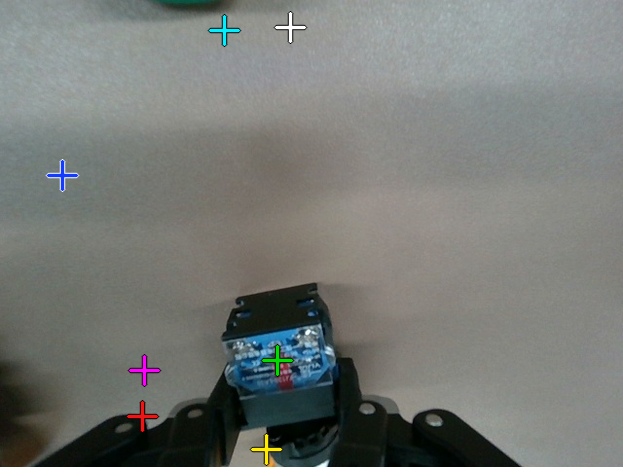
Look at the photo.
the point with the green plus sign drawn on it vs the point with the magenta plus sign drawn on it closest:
The point with the green plus sign drawn on it.
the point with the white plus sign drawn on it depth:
0.114 metres.
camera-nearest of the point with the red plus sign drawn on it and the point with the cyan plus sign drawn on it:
The point with the cyan plus sign drawn on it.
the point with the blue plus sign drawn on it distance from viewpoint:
0.124 metres.
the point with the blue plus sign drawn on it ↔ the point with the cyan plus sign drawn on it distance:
0.071 metres.
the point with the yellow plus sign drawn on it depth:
0.175 metres.
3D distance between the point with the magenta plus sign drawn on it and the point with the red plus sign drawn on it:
0.026 metres.
